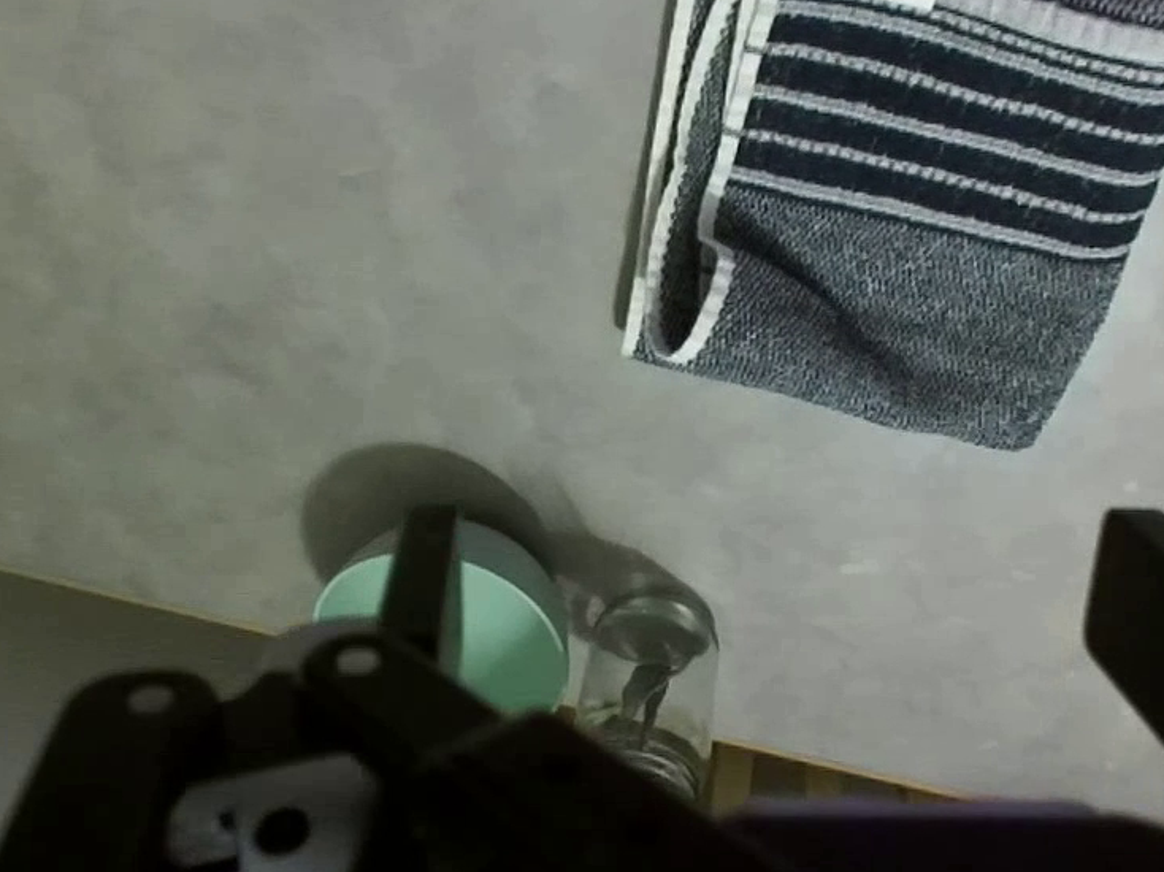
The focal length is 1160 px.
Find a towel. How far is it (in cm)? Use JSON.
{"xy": [947, 159], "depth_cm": 50.2}
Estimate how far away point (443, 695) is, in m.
0.11
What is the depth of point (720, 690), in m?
0.76
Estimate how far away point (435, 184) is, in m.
0.59
